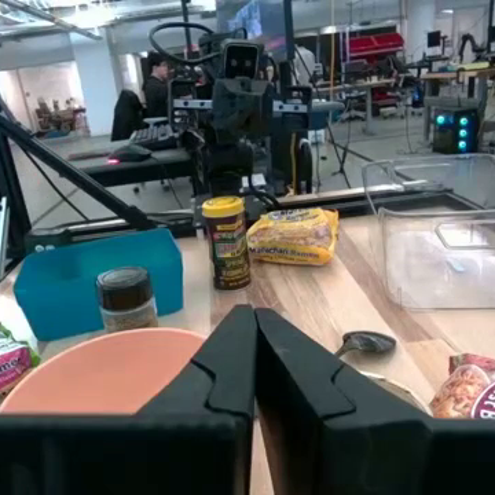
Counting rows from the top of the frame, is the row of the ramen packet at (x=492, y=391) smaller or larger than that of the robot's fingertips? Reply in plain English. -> The row number is larger for the ramen packet at (x=492, y=391).
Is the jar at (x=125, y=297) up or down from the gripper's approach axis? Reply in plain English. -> It's down.
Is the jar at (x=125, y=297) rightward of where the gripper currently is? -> No
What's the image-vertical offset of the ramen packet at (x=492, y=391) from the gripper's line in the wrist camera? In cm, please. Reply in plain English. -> Approximately 11.6cm down.
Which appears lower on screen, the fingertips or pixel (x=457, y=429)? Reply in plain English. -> Pixel (x=457, y=429) is lower in the picture.
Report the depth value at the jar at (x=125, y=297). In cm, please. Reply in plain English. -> I'd estimate 34.9cm.
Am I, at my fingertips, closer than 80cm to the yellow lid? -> Yes
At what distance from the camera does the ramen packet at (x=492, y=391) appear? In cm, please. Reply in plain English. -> 26.5cm or so.
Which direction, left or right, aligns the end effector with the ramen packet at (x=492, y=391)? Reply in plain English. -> Right for the ramen packet at (x=492, y=391).
